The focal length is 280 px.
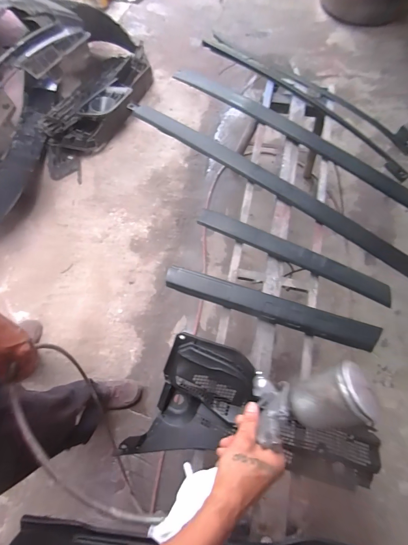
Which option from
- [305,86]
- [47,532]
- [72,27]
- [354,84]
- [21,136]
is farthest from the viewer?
[354,84]

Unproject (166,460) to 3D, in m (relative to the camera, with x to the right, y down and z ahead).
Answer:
(-0.145, 0.729, 1.109)

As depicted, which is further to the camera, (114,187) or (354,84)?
(354,84)

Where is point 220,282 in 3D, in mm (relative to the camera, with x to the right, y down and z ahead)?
(47, 28, 817)

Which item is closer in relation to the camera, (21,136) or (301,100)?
(301,100)

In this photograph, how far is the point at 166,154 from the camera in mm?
1547

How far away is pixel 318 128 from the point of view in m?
1.098

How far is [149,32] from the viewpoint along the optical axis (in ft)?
5.966

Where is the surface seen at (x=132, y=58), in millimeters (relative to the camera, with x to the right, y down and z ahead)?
(-410, -1231, 1641)

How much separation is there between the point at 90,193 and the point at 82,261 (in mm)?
355

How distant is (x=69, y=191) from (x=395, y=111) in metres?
1.874

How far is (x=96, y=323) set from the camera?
48.64 inches

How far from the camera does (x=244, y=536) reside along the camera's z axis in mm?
643

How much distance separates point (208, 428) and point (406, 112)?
1.982 meters

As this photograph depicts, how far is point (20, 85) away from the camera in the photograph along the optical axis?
149.9 cm

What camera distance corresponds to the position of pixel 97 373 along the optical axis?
1.197 meters

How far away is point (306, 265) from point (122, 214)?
954 mm

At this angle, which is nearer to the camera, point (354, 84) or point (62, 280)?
point (62, 280)

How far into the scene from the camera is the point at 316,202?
2.923 feet

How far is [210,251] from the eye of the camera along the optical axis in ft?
4.618

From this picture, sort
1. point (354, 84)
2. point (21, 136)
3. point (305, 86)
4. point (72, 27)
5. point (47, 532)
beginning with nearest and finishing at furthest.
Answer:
point (47, 532), point (305, 86), point (72, 27), point (21, 136), point (354, 84)

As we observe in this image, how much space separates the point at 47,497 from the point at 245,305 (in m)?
1.021

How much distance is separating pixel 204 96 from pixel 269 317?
145.0cm
